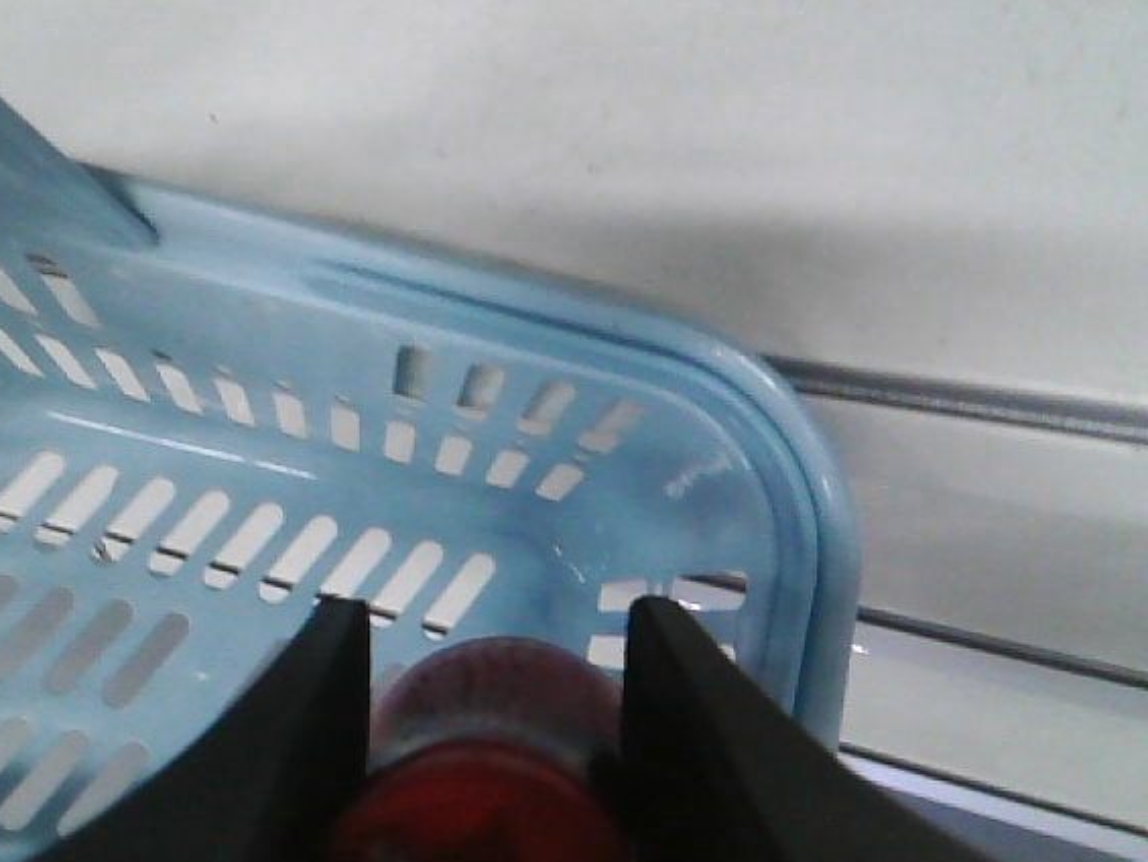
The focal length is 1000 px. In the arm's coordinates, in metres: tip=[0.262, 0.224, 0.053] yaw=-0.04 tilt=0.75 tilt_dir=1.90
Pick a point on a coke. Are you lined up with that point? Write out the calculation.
Coke: pixel (486, 808)
Spot straight below the gripper: (496, 668)
Gap right in the picture ≈ 0.007 m
Gap up in the picture ≈ -0.014 m
Picture right, in the arm's axes = (cos(yaw), sin(yaw)) = (cos(-0.04), sin(-0.04)) = (0.999, -0.040)
Picture up, in the arm's axes = (-sin(yaw), cos(yaw)) = (0.040, 0.999)
Move = gap right · picture right + gap up · picture up = 0.007 · (0.999, -0.040) + (-0.014) · (0.040, 0.999) = (0.006, -0.014) m
Target = tip + move = (0.262, 0.224) + (0.006, -0.014) = (0.268, 0.210) m
Length of the move = √(0.006² + (-0.014)²) = 0.015 m
Lined up (within 0.02 m)? 0.015 < 0.02, so yes
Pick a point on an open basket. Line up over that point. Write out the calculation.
Open basket: pixel (742, 444)
Spot straight below the gripper: (496, 668)
Gap right in the picture ≈ 0.027 m
Gap up in the picture ≈ 0.040 m
Picture right, in the arm's axes = (cos(yaw), sin(yaw)) = (cos(-0.04), sin(-0.04)) = (0.999, -0.040)
Picture up, in the arm's axes = (-sin(yaw), cos(yaw)) = (0.040, 0.999)
Move = gap right · picture right + gap up · picture up = 0.027 · (0.999, -0.040) + 0.040 · (0.040, 0.999) = (0.029, 0.039) m
Target = tip + move = (0.262, 0.224) + (0.029, 0.039) = (0.291, 0.263) m
Length of the move = √(0.029² + 0.039²) = 0.049 m
Lined up already (within 0.02 m)? 0.049 ≥ 0.02, so no
